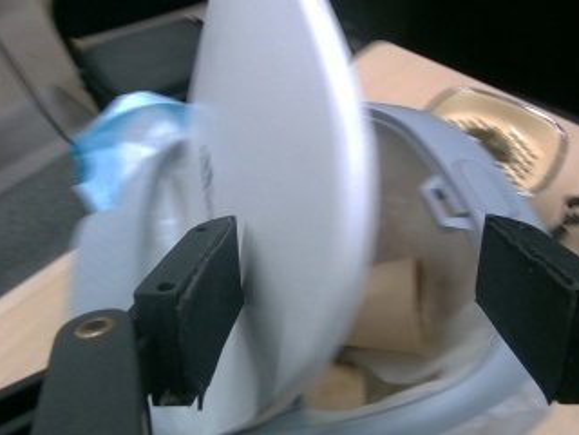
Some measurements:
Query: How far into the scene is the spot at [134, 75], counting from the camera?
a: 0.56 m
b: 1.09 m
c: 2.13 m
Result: b
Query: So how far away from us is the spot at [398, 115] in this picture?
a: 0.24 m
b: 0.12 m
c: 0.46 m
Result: a
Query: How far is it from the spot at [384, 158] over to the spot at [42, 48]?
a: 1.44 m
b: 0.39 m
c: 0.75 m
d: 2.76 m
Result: a
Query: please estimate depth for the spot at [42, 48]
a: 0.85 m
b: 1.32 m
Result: b
